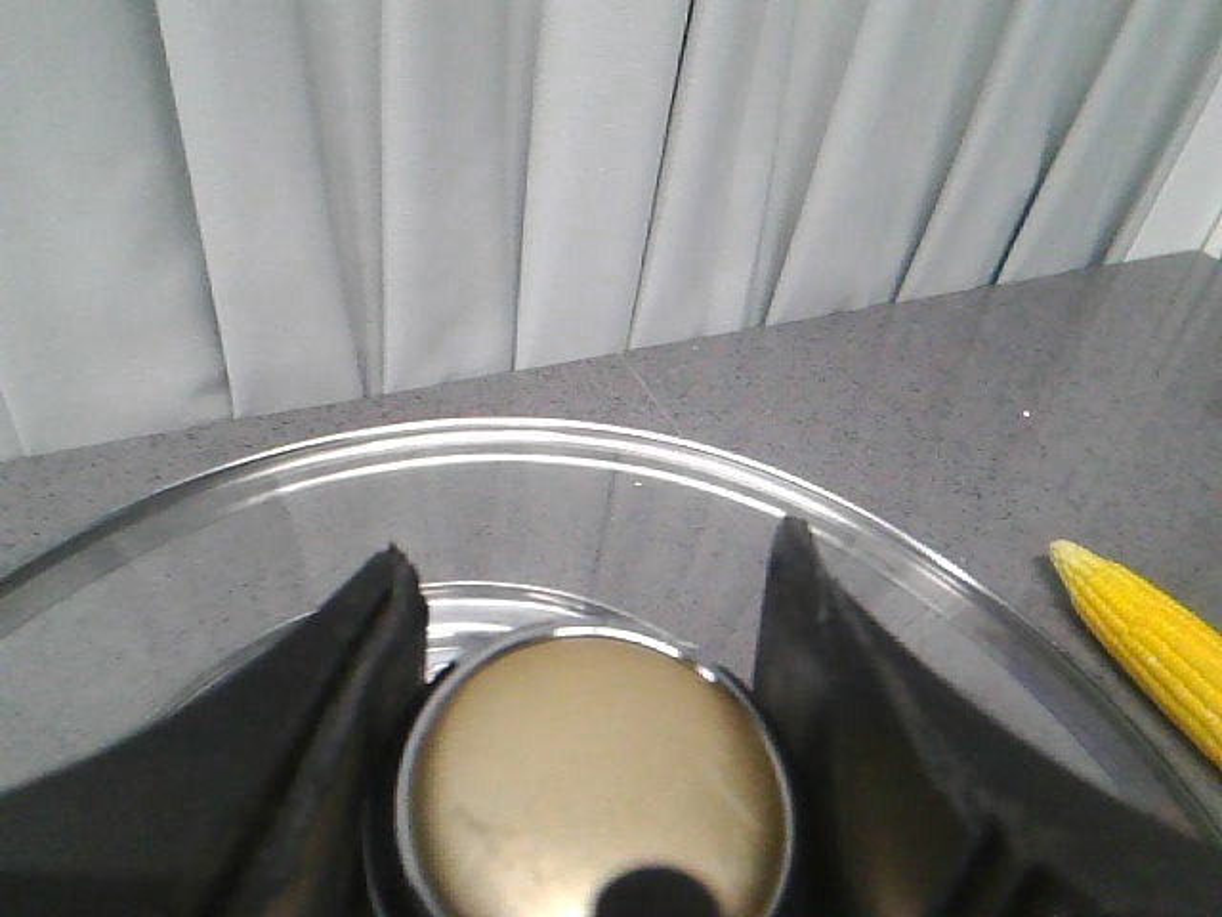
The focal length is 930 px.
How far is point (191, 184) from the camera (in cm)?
47.6
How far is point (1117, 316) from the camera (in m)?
0.850
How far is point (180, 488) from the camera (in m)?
0.189
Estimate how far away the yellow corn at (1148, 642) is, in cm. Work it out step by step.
Real span: about 4.6 cm
Edge pixels: (1124, 666), (1187, 607)
Span in the image = sqrt((1187 - 1124)^2 + (666 - 607)^2) = 86 px
Distance = focal length * real span / span in the image = 930 * 4.6 / 86 = 49.7 cm
